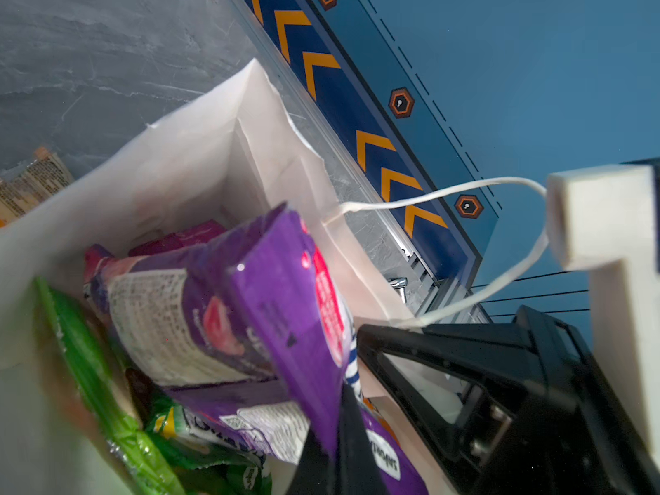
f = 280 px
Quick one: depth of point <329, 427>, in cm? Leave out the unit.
7.3
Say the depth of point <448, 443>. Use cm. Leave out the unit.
12.9
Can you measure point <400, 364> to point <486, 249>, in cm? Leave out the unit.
42.2
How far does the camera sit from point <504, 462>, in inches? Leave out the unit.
4.4
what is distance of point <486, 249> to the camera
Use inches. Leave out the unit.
19.3
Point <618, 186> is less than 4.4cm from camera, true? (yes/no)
no
